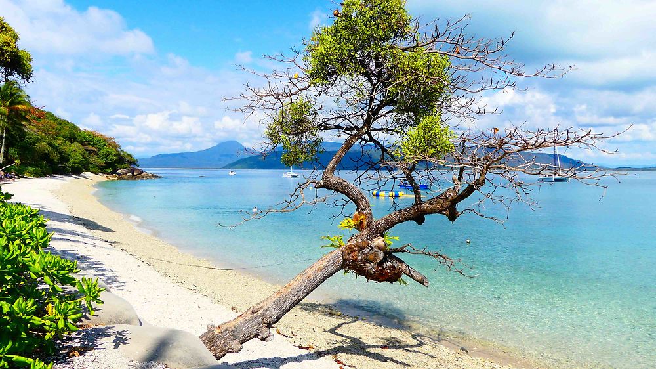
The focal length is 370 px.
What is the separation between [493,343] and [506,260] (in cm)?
1271

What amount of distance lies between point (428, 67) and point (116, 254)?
13.3 meters

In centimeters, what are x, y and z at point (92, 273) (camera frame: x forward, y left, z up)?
(1005, 646, -243)

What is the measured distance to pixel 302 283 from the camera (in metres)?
5.92

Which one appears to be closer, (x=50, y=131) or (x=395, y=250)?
(x=395, y=250)

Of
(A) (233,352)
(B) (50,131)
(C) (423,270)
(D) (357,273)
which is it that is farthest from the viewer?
(B) (50,131)

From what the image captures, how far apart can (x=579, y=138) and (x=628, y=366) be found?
8.40 meters

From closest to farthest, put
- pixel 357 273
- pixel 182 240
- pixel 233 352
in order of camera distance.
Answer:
pixel 233 352 < pixel 357 273 < pixel 182 240

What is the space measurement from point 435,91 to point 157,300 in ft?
27.0

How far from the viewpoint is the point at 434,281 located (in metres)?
16.1

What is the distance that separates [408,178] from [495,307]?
9138 mm

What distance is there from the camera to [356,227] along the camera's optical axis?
21.8ft

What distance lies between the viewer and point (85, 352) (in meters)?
3.81

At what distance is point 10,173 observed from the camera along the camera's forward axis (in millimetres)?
40344

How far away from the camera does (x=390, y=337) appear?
9.80 metres

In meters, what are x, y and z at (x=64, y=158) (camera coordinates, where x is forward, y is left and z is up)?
(59.88, 42.96, 4.23)

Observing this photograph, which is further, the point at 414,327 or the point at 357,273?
the point at 414,327

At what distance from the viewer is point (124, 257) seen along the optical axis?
46.5 ft

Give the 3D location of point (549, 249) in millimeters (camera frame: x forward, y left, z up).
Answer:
(25219, -15210, -4484)

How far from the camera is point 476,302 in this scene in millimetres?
13656

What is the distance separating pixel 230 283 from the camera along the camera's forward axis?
1435cm

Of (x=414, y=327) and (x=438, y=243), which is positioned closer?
(x=414, y=327)

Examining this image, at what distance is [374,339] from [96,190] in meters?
55.8
